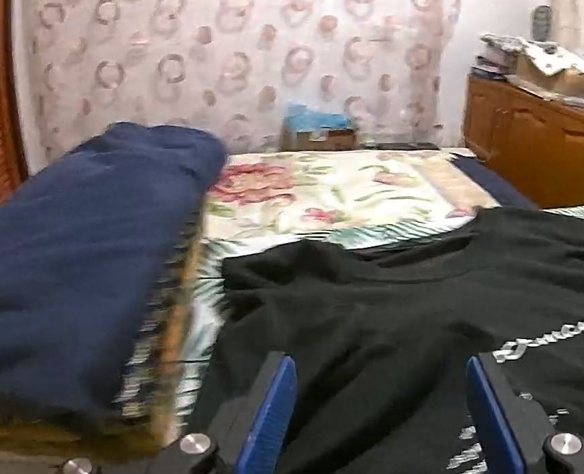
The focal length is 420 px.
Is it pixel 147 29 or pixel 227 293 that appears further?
pixel 147 29

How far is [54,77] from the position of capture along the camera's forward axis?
5.813ft

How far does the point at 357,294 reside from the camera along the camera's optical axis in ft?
0.995

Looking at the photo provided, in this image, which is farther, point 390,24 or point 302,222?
point 390,24

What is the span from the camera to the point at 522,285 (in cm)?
31.1

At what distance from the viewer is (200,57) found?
6.180 ft

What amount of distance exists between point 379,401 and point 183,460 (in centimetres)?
16.3

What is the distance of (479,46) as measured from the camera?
80.16 inches

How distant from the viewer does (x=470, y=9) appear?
192.4cm

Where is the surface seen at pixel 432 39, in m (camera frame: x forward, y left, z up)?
(1.962, -0.696, 1.066)

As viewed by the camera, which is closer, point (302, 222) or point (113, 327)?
point (113, 327)

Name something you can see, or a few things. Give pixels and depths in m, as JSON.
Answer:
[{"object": "bed", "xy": [360, 190], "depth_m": 1.224}]

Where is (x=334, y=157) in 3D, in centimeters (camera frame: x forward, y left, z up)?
(146.2, -14.7, 28.1)

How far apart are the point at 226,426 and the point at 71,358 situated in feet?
0.328

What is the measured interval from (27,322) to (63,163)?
0.173m

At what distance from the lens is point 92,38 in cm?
172.9

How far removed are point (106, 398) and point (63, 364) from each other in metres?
0.023

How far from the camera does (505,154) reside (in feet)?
6.272
